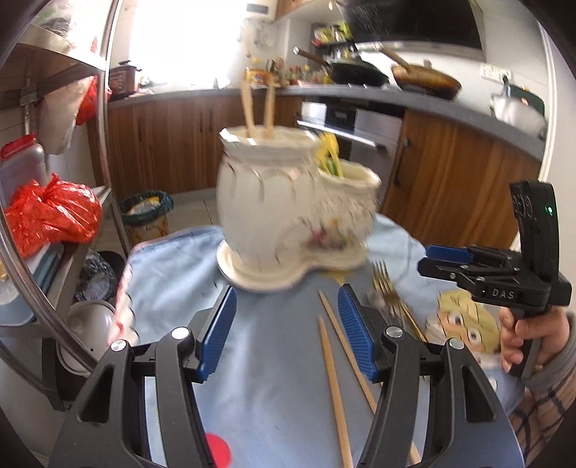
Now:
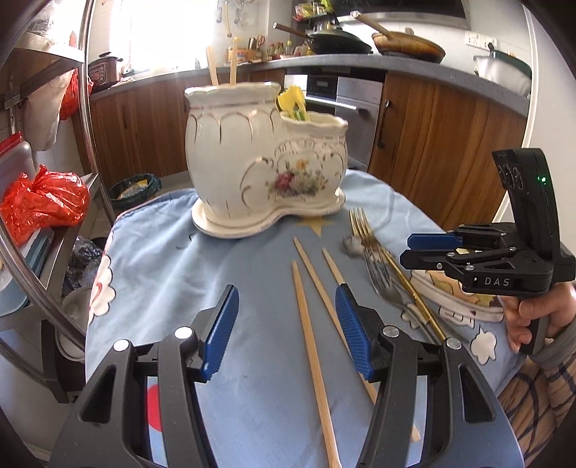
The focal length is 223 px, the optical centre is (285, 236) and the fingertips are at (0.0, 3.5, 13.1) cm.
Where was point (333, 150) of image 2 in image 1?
[364, 207]
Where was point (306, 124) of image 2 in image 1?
[342, 182]
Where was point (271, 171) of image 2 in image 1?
[306, 228]
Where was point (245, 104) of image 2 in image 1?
[286, 161]
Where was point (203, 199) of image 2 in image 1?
[231, 246]
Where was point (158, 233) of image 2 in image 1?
[182, 275]
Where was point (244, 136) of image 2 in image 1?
[285, 196]
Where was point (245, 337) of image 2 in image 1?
[275, 391]
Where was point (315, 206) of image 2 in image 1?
[341, 260]
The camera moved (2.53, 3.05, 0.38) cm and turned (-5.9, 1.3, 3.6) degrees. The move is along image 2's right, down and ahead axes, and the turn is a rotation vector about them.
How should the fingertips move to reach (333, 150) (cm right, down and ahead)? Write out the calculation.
Match in image 1: (364, 207)
Lens distortion: too large to triangulate
Estimated depth ≈ 20.3 cm
Right of the camera ≈ 4.8 cm
Down from the camera ≈ -8.4 cm
Offset = (right, down, depth) - fingertips = (4.8, -8.4, 20.3) - (0.0, 3.5, 13.1) = (4.8, -11.9, 7.2) cm
Between the fingers? no
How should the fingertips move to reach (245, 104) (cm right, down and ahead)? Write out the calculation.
Match in image 1: (286, 161)
Lens distortion: too large to triangulate
Estimated depth ≈ 14.5 cm
Right of the camera ≈ -3.0 cm
Down from the camera ≈ -9.9 cm
Offset = (right, down, depth) - fingertips = (-3.0, -9.9, 14.5) - (0.0, 3.5, 13.1) = (-3.0, -13.4, 1.4) cm
Between the fingers? no
